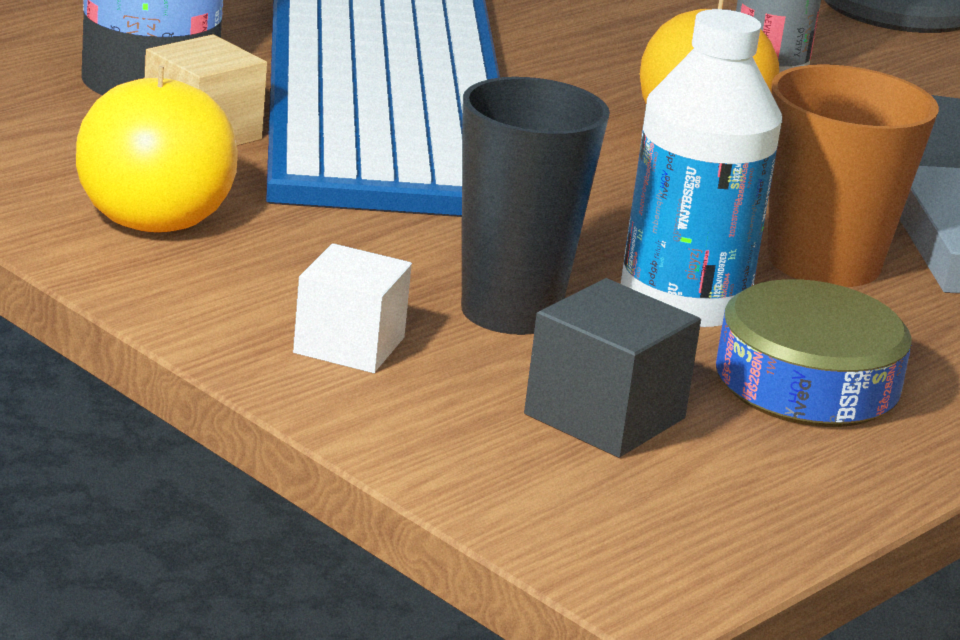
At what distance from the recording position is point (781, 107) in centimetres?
118.2

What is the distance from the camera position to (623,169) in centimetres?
131.7

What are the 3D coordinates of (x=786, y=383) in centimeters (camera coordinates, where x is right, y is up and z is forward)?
(13.5, -2.8, 106.9)

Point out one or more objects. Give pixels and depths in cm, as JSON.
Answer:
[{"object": "bottle", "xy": [704, 173], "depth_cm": 112.0}, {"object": "cup", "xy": [843, 169], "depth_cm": 117.3}]

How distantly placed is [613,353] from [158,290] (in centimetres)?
23.6

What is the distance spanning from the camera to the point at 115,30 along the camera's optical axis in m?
1.312

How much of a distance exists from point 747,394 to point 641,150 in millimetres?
136

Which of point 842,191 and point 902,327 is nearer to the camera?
point 902,327

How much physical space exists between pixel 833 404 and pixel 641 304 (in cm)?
9.8

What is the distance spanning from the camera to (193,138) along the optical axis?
1.148m

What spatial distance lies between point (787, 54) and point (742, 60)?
0.331 meters

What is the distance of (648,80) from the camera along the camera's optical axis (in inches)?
52.81

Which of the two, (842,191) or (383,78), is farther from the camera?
(383,78)

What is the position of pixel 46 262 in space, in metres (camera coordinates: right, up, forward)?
(-0.204, 0.027, 1.144)

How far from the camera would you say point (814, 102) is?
1.233 metres

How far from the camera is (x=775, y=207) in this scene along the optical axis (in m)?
1.211

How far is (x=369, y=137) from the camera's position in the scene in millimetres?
1276

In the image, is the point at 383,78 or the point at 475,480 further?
the point at 383,78
